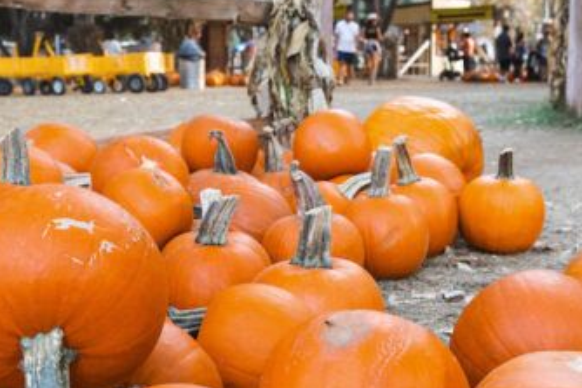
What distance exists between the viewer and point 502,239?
3766mm

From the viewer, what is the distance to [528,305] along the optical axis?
73.0 inches

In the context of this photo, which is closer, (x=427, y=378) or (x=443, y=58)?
(x=427, y=378)

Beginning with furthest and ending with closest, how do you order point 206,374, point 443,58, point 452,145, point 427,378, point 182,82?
point 443,58 → point 182,82 → point 452,145 → point 206,374 → point 427,378

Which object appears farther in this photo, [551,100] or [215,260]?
[551,100]

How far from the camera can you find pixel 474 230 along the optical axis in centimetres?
382

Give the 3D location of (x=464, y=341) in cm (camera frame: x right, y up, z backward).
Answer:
(42, -36, -192)

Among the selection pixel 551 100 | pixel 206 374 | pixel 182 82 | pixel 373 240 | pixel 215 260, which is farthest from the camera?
pixel 182 82

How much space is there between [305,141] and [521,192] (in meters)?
1.11

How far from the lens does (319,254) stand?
226 cm

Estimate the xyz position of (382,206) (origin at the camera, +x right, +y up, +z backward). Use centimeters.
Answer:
(38, -5, -331)

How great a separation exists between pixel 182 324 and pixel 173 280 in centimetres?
33

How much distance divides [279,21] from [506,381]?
442cm

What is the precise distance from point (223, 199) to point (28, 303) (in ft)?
3.79

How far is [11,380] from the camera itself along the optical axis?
1.46m

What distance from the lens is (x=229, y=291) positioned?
2.04m

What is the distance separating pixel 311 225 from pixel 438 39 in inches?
1395

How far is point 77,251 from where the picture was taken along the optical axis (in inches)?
56.9

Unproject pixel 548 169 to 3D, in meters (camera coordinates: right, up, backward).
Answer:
(2.12, 0.19, -6.65)

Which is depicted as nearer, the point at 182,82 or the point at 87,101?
the point at 87,101

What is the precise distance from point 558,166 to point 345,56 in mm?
16937

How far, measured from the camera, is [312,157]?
4.11 metres

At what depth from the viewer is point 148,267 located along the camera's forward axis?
1543 millimetres
